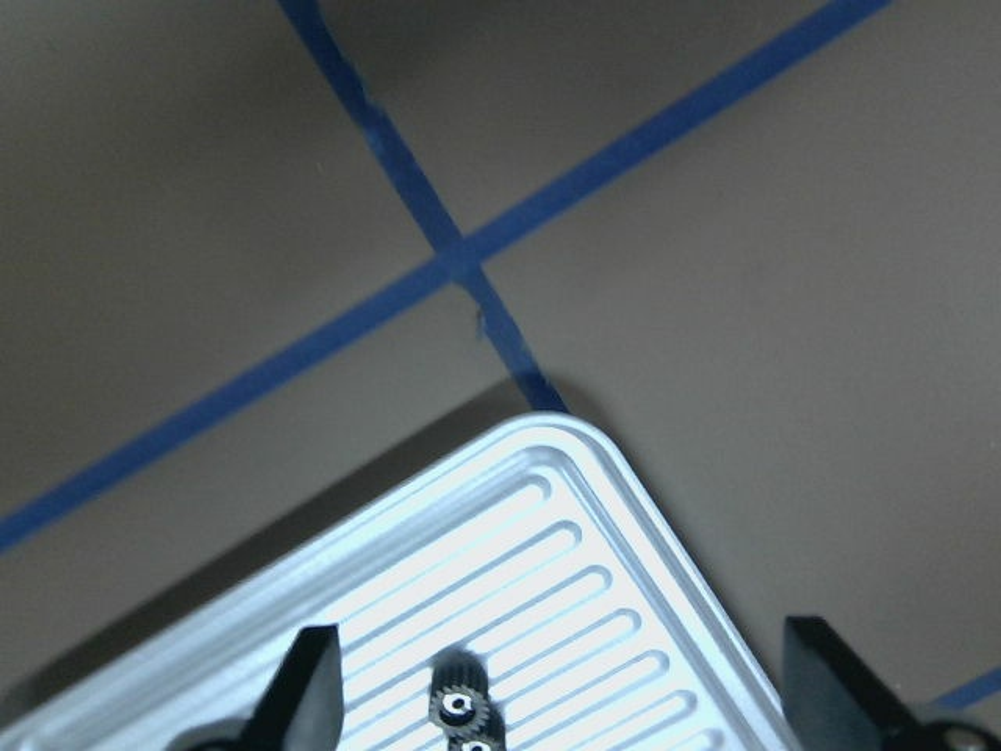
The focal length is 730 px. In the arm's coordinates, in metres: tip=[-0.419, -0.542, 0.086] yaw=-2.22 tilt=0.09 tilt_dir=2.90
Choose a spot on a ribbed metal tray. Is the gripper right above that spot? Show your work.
Ribbed metal tray: pixel (526, 551)
Going straight down, the gripper lands at: (530, 497)
Error right in the image: about -0.001 m
Error up in the image: about -0.020 m
Image right, in the arm's axes = (cos(yaw), sin(yaw)) = (cos(-2.22), sin(-2.22)) = (-0.605, -0.797)
Image up, in the arm's axes = (-sin(yaw), cos(yaw)) = (0.797, -0.605)
Move = error right * image right + error up * image up = -0.001 * (-0.605, -0.797) + (-0.020) * (0.797, -0.605) = (-0.015, 0.013) m
Goal = tip + move = (-0.419, -0.542) + (-0.015, 0.013) = (-0.434, -0.529) m
Distance to move = sqrt((-0.015)^2 + 0.013^2) = 0.01985 m
Lined up (within 0.02 m)? 0.01985 < 0.02, so yes
